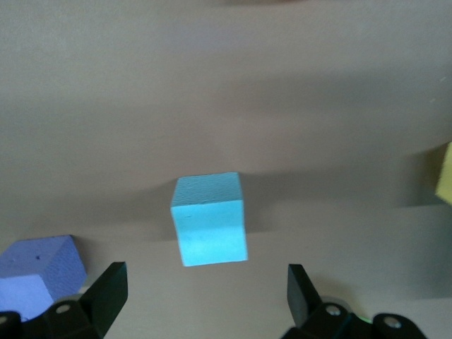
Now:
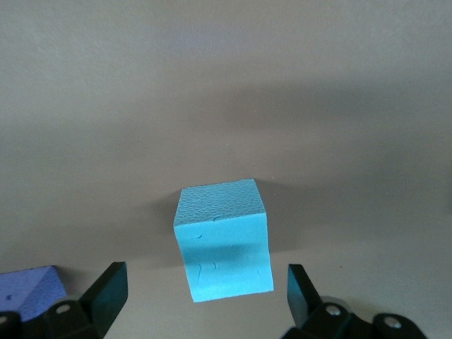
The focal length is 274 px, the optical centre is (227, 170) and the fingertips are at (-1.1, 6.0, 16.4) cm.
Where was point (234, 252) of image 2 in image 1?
[216, 229]
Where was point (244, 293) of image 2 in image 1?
[223, 261]
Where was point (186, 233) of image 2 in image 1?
[180, 213]
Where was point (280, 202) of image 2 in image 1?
[258, 191]
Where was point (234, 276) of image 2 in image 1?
[217, 248]
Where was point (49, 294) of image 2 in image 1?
[68, 258]
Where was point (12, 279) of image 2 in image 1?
[38, 244]
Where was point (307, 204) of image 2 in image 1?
[279, 194]
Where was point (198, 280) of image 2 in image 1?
[187, 250]
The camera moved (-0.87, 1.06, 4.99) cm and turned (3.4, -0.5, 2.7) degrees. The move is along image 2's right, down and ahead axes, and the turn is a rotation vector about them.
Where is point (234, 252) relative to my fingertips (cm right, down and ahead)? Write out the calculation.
In image 1: (216, 229)
Lens distortion: small, but the parallax is too slight for a reliable depth
Depth ≈ 17.8 cm
Right of the camera = (x − centre x) × depth / focal length = (234 − 227) × 17.8 / 274 = 0.5 cm
Down from the camera = (y − centre y) × depth / focal length = (252 − 170) × 17.8 / 274 = 5.3 cm
From the fingertips = (right, down, depth) − fingertips = (0.5, 5.3, 17.8) − (-1.1, 6.0, 16.4) = (1.6, -0.7, 1.4) cm
Is that point where the fingertips would close? maybe
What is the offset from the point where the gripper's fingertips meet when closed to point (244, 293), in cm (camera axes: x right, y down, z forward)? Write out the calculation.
In image 1: (223, 261)
Lens distortion: small
With the camera's turn undone = (223, 261) rotated by (-3.4, 0.5, -2.7) degrees = (230, 279)
Shift in x = 230 − 244 = -14 px
Pixels from centre = 230 − 227 = 3 px
Depth = (focal length × move right − pixels from centre × move ahead) / shift = (274 × (-0.87) − 3 × 4.99) / (-14) = (-238.38 − 14.97) / (-14) = -253.35 / (-14) = 18.1 cm
Right of the camera = (x − centre x) × depth / focal length = (244 − 227) × 18.1 / 274 = 1.1 cm
Down from the camera = (y − centre y) × depth / focal length = (293 − 170) × 18.1 / 274 = 8.1 cm
From the fingertips = (right, down, depth) − fingertips = (1.1, 8.1, 18.1) − (-1.1, 6.0, 16.4) = (2.2, 2.1, 1.7) cm
Is that point where the fingertips would close? no
